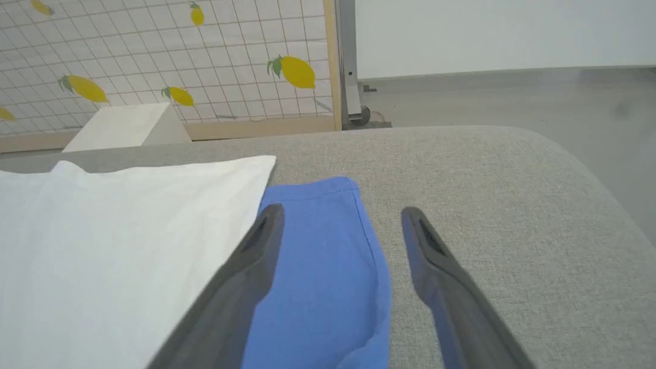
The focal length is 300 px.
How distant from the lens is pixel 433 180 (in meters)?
0.276

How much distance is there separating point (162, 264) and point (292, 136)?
0.656 ft

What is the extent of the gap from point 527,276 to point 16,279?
1.299 ft

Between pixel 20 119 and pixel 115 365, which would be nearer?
pixel 115 365

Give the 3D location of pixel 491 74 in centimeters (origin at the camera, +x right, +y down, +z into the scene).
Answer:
(53.4, -35.9, 95.1)

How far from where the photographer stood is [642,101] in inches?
35.67

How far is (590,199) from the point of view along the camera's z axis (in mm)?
257

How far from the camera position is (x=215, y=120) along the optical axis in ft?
2.936

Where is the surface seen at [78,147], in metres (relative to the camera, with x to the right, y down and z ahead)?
(-0.632, -0.094, 0.744)

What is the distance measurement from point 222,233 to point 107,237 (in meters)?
0.104

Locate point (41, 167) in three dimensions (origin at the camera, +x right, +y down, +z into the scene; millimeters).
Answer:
(-345, -20, 349)

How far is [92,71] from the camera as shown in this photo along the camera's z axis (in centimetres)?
78.6

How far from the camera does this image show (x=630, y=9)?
76.5cm

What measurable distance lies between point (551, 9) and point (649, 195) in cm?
53.9

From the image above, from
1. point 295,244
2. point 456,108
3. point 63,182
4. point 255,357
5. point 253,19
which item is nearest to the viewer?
point 255,357

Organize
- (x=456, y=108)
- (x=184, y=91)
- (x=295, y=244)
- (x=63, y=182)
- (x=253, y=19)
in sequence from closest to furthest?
(x=295, y=244), (x=63, y=182), (x=253, y=19), (x=184, y=91), (x=456, y=108)

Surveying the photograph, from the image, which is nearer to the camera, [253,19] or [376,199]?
[376,199]

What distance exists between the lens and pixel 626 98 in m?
0.931

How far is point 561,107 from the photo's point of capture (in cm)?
93.3

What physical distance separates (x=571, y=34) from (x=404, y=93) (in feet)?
1.628

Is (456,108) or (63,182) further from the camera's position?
(456,108)

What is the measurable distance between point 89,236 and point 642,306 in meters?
0.428

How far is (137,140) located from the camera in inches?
28.88
